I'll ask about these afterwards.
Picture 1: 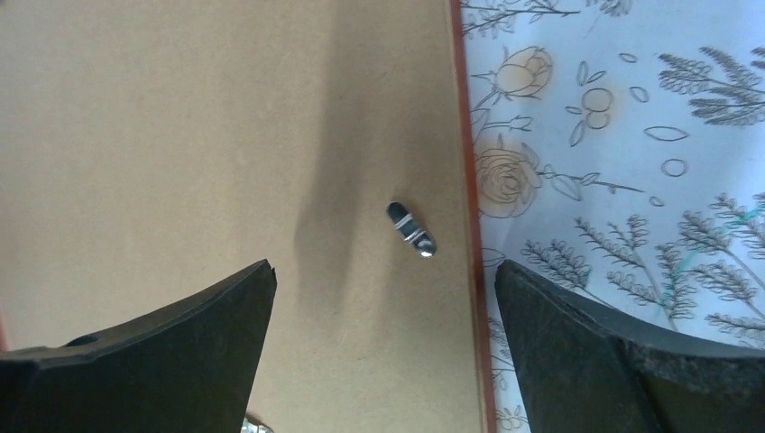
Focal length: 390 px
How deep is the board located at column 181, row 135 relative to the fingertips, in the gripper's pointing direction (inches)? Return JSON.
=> {"value_in": 3.2}
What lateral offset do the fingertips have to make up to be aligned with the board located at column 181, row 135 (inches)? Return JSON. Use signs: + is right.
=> {"right_in": -4.2}
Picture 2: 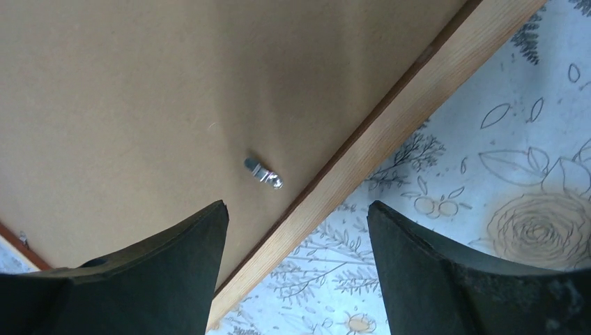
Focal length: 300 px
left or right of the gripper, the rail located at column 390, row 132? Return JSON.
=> {"value": "right"}
